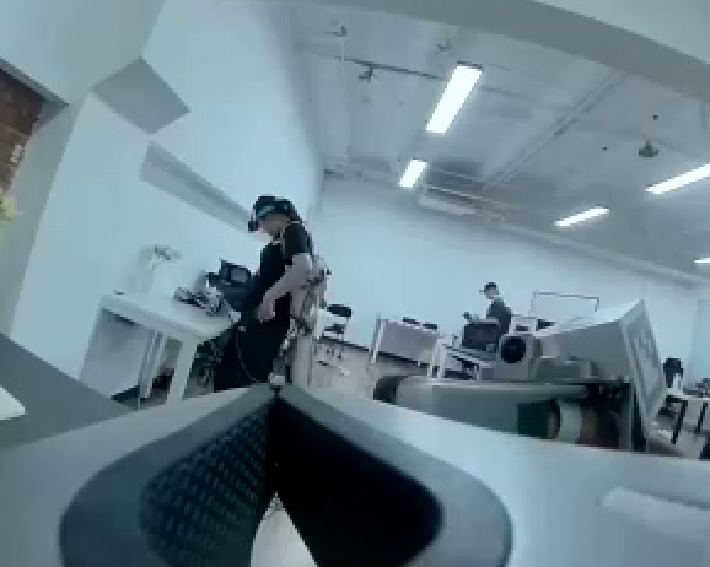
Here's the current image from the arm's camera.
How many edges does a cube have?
Twelve edges
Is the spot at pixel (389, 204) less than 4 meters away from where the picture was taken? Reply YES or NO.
NO
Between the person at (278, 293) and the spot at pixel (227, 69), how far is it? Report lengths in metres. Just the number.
1.33
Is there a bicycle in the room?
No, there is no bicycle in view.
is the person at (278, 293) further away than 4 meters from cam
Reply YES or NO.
NO
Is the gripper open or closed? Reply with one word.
Closed
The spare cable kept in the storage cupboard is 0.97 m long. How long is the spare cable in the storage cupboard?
0.97 m
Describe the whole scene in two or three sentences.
A tilted, wide-angle view shows a bright room with pale walls, long ceiling lights and several tables. Someone in dark clothes and headgear stands by a white table on the left, and another person in a cap is sitting further back. Dark gripper fingers fill the bottom of the view, with some pale equipment on the right.
